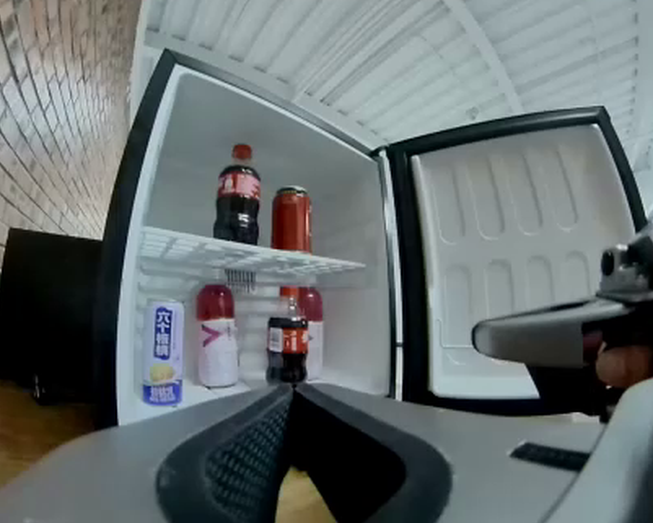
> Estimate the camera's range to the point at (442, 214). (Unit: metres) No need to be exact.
0.39 m.
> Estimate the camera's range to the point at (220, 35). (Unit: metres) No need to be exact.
1.29 m.
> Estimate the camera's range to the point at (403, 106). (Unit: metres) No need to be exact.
2.18 m.
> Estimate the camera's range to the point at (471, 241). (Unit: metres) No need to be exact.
0.37 m.
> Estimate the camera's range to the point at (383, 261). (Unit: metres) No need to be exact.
0.43 m.
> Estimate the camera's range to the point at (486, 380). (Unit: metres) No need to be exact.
0.31 m.
